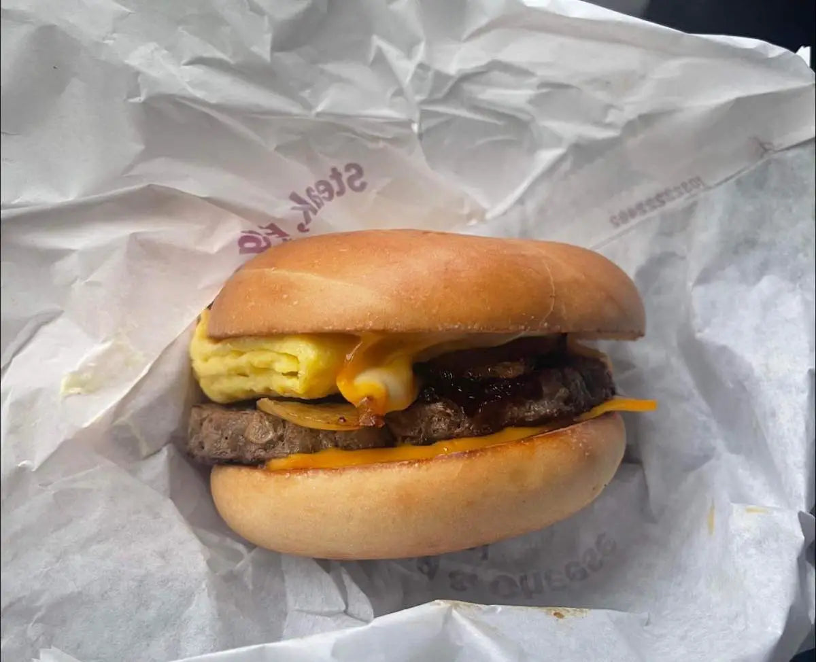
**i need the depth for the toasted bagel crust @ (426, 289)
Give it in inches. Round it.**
10 inches

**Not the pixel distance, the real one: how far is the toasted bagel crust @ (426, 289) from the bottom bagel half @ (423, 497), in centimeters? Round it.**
5 centimeters

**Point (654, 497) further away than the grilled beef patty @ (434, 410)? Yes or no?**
yes

